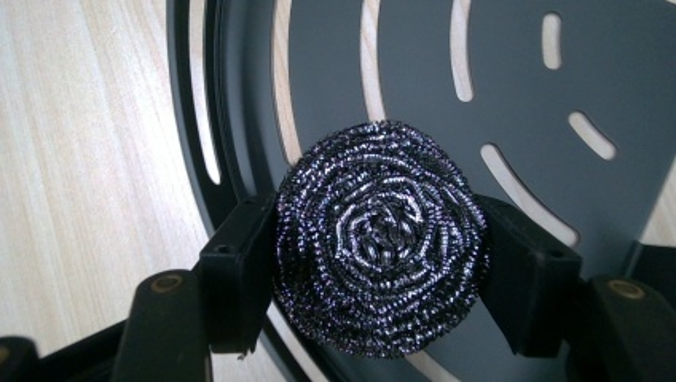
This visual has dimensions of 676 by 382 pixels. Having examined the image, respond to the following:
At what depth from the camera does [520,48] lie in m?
0.154

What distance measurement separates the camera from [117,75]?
0.163 meters

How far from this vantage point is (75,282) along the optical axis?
15.8 centimetres

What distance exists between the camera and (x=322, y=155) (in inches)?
3.13

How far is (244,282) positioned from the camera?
0.066 m

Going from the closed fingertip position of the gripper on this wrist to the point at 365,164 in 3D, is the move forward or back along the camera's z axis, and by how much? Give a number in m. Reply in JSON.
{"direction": "back", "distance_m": 0.036}

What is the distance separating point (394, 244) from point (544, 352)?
0.122 ft

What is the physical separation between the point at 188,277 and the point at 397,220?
4.2cm

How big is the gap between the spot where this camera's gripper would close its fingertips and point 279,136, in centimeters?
6.4

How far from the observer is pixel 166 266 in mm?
157

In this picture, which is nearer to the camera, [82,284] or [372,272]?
[372,272]

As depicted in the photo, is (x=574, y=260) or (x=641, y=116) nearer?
(x=574, y=260)

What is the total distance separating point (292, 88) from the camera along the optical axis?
0.157 meters

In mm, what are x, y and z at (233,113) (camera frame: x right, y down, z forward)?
(-46, -34, 154)

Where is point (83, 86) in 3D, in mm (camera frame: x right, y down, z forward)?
(-120, -49, 163)

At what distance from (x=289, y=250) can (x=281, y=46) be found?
0.376 feet

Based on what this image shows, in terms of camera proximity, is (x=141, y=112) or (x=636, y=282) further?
(x=141, y=112)

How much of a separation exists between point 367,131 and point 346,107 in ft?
0.260

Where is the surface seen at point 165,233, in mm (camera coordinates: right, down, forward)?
(-79, 19, 158)

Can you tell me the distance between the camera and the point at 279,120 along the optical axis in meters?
0.157

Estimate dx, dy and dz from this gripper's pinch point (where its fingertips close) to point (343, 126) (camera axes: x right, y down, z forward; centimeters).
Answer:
(-0.6, -3.5, 4.3)

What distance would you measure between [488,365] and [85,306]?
0.182 metres

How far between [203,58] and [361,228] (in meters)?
0.123

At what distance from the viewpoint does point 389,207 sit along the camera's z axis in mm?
73

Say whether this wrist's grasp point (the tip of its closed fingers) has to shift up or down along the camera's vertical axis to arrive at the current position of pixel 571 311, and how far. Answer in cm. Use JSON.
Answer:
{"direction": "down", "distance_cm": 1.7}
